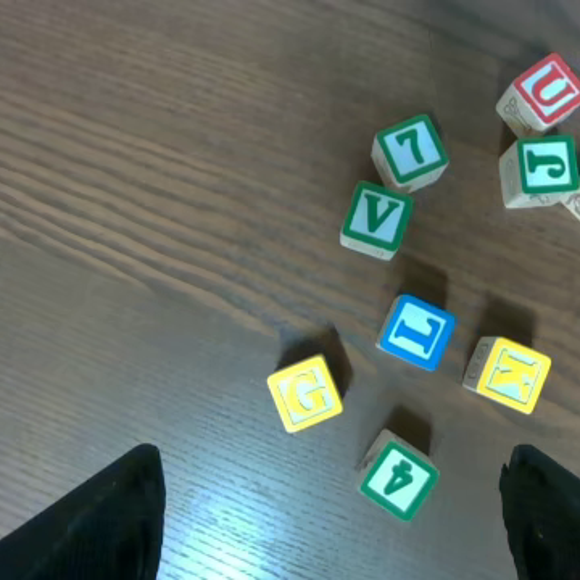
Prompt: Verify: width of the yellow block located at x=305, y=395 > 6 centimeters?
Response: no

